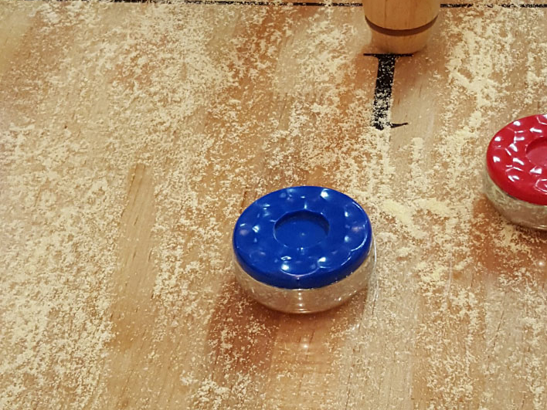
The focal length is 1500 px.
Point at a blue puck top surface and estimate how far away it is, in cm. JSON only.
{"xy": [301, 237], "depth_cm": 62.3}
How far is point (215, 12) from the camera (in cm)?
77.1
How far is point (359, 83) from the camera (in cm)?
72.1
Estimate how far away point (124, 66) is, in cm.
73.4
